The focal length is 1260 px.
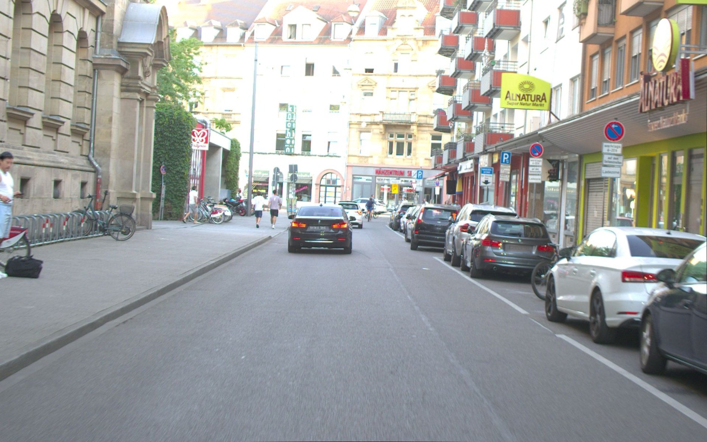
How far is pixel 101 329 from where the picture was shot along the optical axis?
44.6ft

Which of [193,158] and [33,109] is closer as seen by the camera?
[33,109]

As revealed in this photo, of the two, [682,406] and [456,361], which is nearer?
[682,406]

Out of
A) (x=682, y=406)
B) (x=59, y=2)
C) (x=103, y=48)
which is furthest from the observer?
(x=103, y=48)

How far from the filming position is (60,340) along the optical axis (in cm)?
1184

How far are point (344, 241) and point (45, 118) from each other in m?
8.74

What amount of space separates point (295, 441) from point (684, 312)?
4953mm

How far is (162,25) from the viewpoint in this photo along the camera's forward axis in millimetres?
39628

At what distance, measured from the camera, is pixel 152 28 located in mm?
39512

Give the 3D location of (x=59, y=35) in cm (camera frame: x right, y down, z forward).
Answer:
(-732, -451, 3168)

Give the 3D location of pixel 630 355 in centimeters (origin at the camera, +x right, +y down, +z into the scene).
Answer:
(303, 150, 1373)

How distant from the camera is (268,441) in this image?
26.0 feet

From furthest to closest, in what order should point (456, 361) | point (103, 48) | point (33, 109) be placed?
point (103, 48), point (33, 109), point (456, 361)

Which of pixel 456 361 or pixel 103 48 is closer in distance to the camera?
pixel 456 361

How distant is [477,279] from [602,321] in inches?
429

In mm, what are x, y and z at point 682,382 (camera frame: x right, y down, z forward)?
(3086, 1538, 11732)

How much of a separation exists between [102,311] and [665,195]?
21789 millimetres

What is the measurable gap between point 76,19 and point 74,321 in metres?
21.5

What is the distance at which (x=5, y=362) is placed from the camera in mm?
10203

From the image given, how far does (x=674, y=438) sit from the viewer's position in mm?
8617

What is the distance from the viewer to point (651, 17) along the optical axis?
112 ft

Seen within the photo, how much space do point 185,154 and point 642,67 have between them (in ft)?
97.8

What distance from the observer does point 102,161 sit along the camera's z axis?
1456 inches
